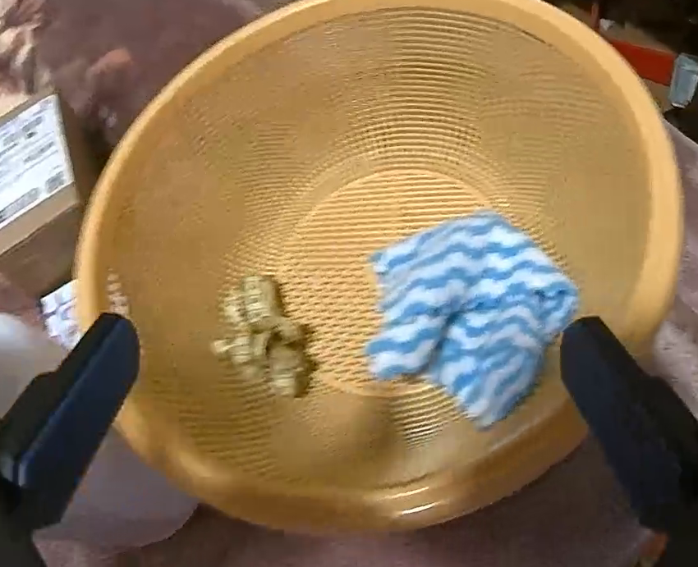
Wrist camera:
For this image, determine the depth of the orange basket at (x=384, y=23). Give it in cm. 26.6 cm
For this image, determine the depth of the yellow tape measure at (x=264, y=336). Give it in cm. 27.8 cm
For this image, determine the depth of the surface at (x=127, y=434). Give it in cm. 18.6 cm
